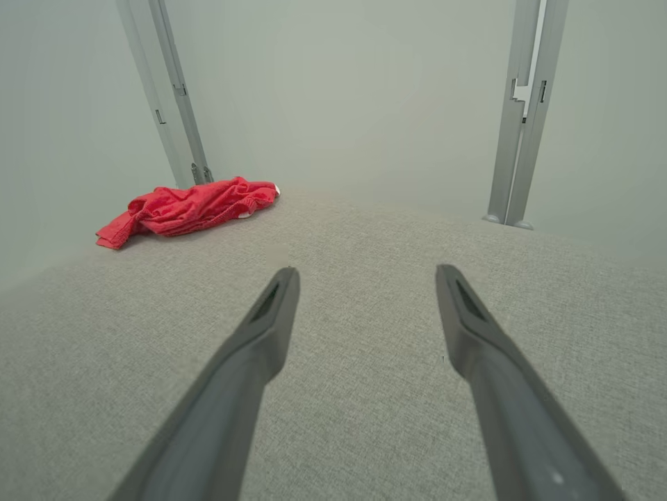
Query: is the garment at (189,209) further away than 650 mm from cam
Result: No.
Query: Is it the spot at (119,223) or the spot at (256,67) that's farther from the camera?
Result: The more distant is the spot at (256,67).
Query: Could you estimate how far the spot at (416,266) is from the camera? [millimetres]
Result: It's about 336 mm away.
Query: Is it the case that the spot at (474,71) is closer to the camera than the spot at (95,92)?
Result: Yes.
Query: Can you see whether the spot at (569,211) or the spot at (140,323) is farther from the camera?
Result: Farther: the spot at (569,211)
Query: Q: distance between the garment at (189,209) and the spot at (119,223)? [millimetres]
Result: roughly 101 mm
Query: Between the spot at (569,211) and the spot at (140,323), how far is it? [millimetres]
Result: ~701 mm
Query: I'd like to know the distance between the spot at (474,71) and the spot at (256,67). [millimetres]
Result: Straight line: 592 mm.
